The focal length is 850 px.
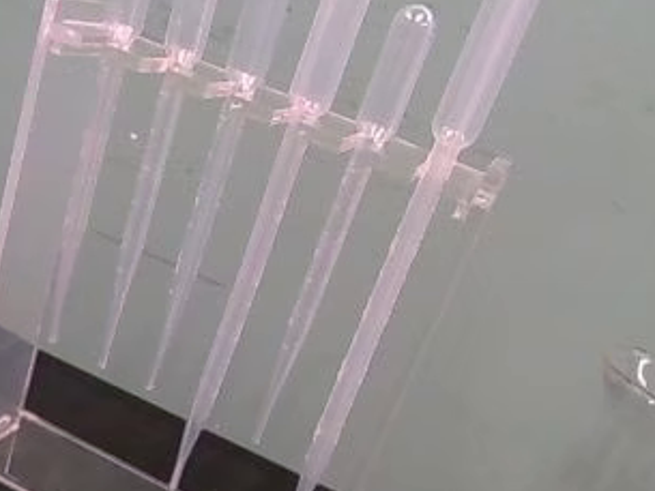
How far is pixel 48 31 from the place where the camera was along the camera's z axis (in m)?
0.277

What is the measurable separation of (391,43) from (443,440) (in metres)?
0.462

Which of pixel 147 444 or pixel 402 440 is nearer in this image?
pixel 147 444

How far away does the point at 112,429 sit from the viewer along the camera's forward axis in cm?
39.3

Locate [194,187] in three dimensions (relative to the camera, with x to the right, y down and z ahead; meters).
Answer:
(-0.108, -0.046, 0.687)

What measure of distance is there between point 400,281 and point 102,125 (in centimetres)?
11.8

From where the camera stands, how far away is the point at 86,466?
34.7cm

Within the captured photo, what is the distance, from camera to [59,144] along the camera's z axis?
30.4 cm

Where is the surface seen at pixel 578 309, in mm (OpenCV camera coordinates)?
(180, 48, 630)

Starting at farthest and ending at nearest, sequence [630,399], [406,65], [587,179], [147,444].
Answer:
1. [587,179]
2. [147,444]
3. [406,65]
4. [630,399]

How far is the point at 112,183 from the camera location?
703 millimetres

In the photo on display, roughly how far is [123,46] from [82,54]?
0.046 ft

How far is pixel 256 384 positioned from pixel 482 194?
43.2 centimetres

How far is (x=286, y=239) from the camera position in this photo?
64.7 cm

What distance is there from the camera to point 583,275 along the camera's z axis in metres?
0.625

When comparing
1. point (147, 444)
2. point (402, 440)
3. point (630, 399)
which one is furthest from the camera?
point (402, 440)

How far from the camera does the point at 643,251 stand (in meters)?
0.614

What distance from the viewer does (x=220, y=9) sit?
2.145 ft

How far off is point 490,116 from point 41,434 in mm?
396

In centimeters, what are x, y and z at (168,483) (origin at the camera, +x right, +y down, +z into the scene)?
(-7.2, 10.7, 36.7)

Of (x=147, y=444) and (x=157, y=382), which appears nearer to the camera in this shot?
(x=147, y=444)

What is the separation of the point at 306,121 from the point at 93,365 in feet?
1.603

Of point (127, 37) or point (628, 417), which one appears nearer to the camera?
point (628, 417)
